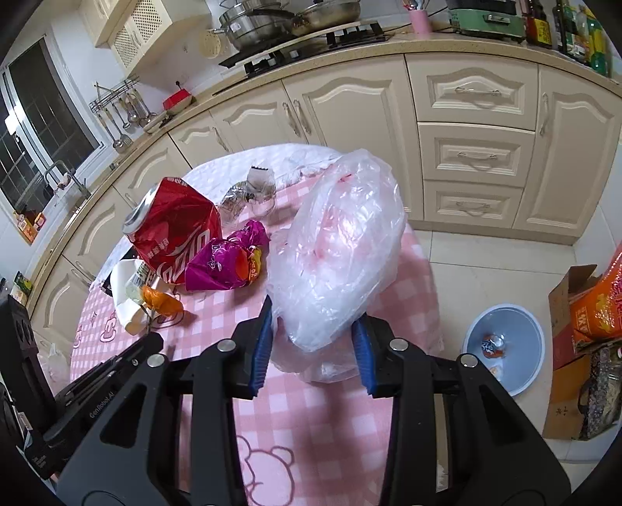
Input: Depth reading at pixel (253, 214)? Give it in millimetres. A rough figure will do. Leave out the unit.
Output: 259
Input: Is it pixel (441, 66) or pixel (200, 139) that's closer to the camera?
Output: pixel (441, 66)
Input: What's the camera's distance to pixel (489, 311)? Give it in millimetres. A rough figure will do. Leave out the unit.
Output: 470
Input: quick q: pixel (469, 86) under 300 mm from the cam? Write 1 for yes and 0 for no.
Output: 0
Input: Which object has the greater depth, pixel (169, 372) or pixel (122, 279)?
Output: pixel (122, 279)
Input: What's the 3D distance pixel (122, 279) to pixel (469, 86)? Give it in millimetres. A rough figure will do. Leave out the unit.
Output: 844
